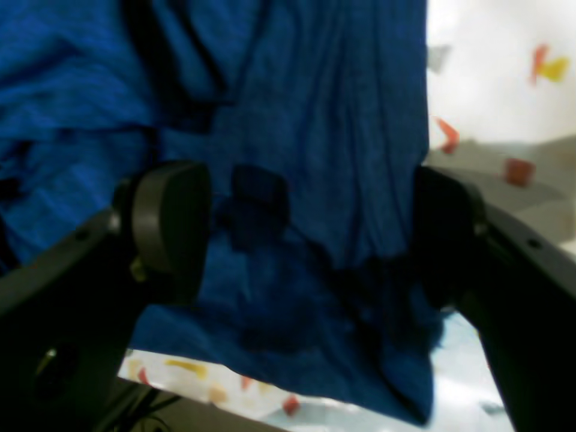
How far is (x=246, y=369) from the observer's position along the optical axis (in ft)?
0.431

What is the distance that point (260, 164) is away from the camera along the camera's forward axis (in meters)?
0.104

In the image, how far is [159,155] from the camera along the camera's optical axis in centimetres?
12.0

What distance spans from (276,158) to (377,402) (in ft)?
0.294

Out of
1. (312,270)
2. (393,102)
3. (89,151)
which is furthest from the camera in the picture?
(89,151)

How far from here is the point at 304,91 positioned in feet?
0.304

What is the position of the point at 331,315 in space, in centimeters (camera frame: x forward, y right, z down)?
(11.0, 1.5, 3.4)

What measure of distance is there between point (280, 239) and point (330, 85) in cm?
5.0

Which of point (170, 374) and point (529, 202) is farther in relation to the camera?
point (170, 374)

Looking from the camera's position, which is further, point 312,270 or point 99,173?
point 99,173

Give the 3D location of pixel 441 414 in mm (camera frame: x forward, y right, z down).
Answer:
(128, 61, 79)

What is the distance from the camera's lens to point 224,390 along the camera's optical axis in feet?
0.585

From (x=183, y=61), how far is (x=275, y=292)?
8.0cm

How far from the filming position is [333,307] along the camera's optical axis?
110 millimetres

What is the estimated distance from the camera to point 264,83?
0.096 meters

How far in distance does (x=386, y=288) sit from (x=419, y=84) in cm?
5.9

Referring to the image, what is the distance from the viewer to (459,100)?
92mm

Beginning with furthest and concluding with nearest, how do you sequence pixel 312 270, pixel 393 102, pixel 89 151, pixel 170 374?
pixel 170 374, pixel 89 151, pixel 312 270, pixel 393 102

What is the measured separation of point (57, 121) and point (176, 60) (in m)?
0.053

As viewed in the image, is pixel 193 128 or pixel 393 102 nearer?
pixel 393 102

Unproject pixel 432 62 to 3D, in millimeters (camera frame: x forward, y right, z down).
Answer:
(91, 41, -44)

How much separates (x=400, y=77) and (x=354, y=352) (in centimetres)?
8.7

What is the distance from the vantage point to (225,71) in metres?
0.099
